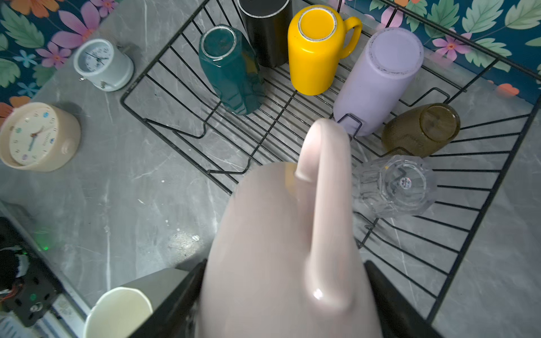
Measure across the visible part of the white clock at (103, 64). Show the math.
Actual size ≈ 8.1 cm
Edge pixels: (90, 81), (117, 47)
Size in the image = √((117 - 90)² + (81 - 47)²) = 43 px
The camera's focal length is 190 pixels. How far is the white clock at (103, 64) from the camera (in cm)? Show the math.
Distance = focal length × actual size / size in the image = 190 × 8.1 / 43 = 35.8 cm
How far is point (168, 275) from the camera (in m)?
0.28
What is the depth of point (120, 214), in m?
0.35
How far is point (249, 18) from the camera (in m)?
0.27
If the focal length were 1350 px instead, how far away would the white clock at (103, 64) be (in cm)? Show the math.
Distance = focal length × actual size / size in the image = 1350 × 8.1 / 43 = 254.3 cm
